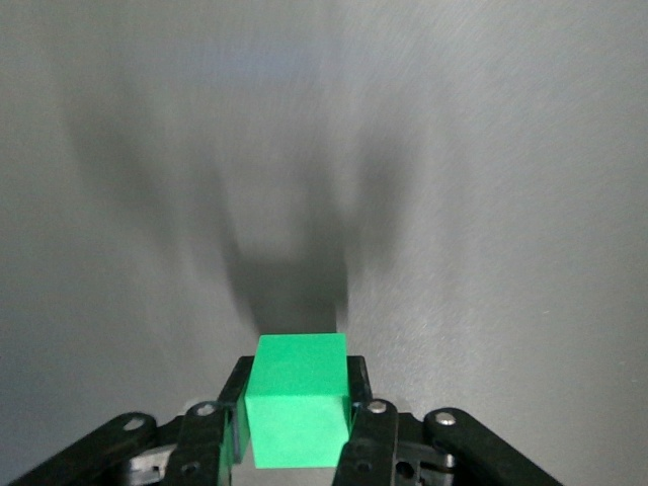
Could a parallel gripper set to 0.6 inches close around the green cube?
no
Let me know the depth of the green cube.
5.1 inches
